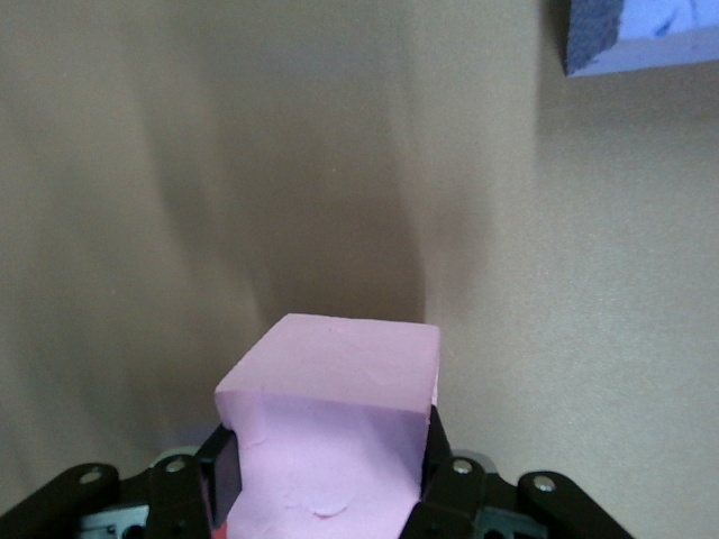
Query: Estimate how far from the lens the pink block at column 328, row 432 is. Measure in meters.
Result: Looks like 0.121 meters.
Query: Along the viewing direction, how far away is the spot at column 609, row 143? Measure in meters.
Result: Estimated at 0.159 meters.
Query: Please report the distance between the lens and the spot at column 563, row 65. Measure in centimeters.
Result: I'd estimate 15.6 centimeters.
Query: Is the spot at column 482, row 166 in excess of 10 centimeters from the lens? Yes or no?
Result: yes
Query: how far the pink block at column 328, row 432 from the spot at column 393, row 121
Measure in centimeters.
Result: Best guess: 12.1 centimeters.
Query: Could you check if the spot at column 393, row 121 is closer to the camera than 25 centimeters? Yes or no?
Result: yes
